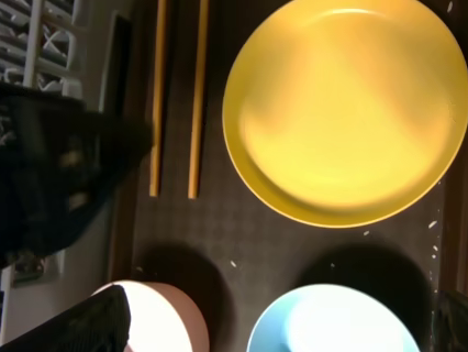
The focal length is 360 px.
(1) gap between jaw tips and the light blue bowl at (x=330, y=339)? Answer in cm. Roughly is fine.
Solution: 20 centimetres
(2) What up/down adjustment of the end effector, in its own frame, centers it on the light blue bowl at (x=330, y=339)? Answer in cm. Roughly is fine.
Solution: down: 15 centimetres
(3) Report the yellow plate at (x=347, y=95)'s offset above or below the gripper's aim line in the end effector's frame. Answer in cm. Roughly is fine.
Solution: up: 2 centimetres
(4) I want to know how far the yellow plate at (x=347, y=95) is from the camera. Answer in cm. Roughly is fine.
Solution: 28 centimetres
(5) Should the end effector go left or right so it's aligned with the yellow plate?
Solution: right
